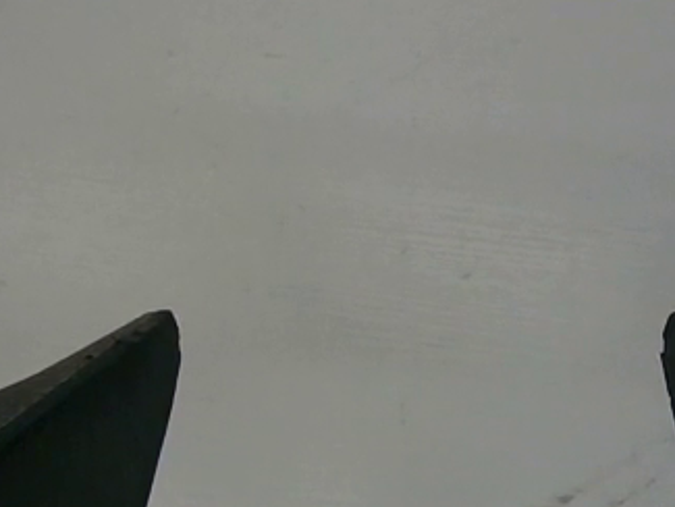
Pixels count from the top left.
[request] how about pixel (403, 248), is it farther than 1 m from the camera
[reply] no
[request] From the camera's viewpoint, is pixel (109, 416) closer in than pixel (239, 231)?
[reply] yes
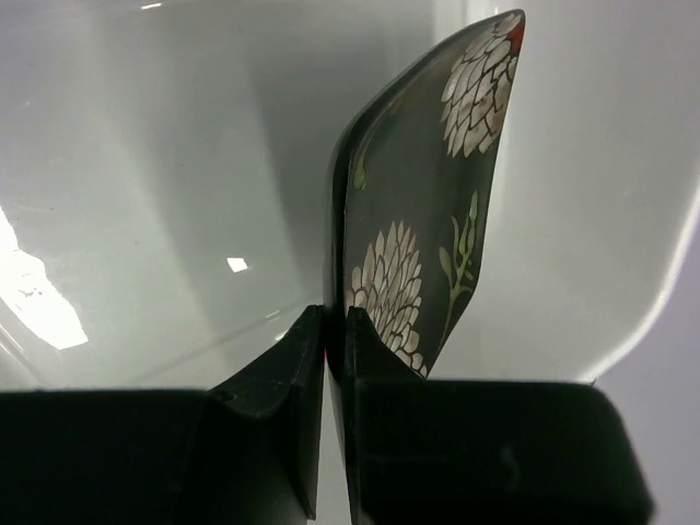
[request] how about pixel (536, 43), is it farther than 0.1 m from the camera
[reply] yes
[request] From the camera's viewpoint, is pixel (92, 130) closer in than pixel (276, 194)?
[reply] yes
